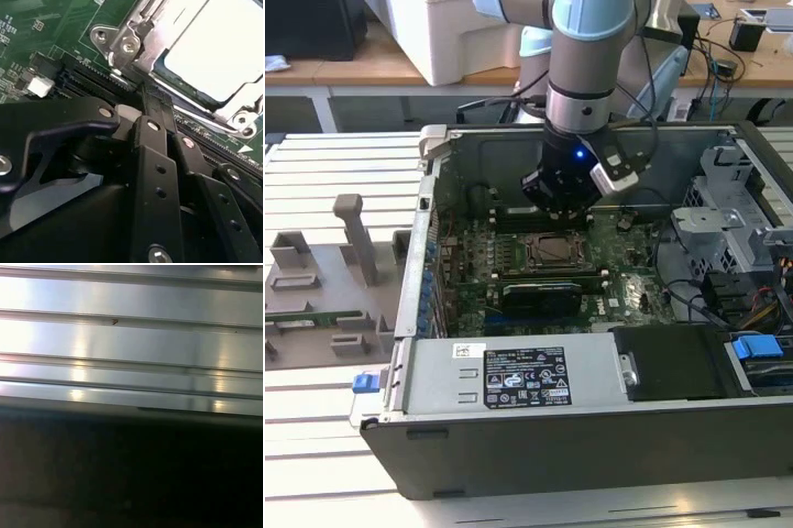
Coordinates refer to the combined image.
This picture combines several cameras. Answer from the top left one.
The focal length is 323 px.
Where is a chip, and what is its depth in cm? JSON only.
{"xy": [231, 44], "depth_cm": 14.2}
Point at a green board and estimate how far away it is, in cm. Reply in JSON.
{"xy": [31, 1], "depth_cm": 13.9}
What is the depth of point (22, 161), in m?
0.078
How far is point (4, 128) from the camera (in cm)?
8.5
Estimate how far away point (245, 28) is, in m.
0.138
